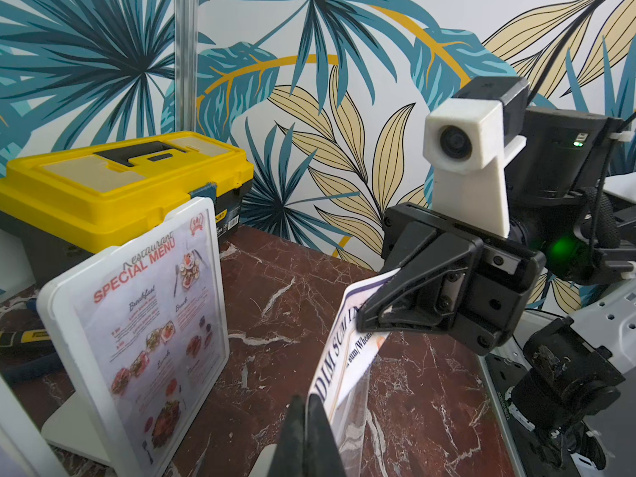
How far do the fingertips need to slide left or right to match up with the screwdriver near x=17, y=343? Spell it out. left thirty-three centimetres
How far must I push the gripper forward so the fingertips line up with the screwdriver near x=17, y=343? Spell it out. eighteen centimetres
